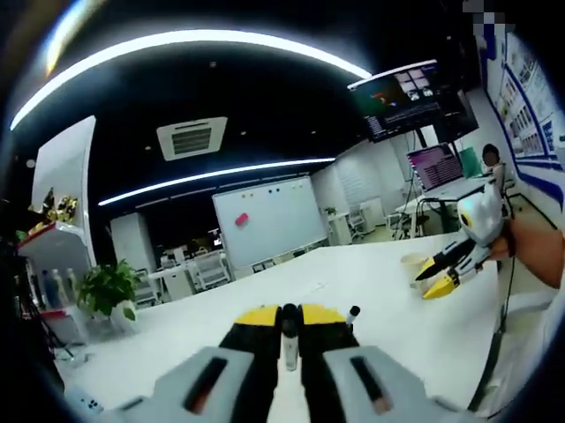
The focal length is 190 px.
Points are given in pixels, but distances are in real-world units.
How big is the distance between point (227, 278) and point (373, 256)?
109.14 inches

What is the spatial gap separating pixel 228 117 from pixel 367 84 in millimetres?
2278

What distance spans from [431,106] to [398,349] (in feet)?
3.402

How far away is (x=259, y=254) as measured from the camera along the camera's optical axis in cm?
139.0

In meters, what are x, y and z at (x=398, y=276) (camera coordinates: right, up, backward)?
(0.336, -0.191, -0.482)

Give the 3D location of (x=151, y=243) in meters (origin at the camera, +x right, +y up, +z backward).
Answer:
(-4.200, -0.881, -4.458)

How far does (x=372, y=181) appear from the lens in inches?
195.02

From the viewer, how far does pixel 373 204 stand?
4.595 m

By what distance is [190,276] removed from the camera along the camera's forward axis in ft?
9.855

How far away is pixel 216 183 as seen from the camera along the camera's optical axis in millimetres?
5107

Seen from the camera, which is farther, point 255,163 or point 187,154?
point 255,163

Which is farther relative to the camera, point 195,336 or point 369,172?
point 369,172

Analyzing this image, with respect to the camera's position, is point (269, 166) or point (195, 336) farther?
point (269, 166)

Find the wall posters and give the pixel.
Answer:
(538, 97)

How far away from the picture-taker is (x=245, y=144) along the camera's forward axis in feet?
11.287

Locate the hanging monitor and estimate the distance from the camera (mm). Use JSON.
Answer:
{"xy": [408, 95], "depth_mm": 662}

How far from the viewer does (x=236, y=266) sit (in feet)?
4.273

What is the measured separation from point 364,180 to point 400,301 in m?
5.318

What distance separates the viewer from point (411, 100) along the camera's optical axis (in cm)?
66.2
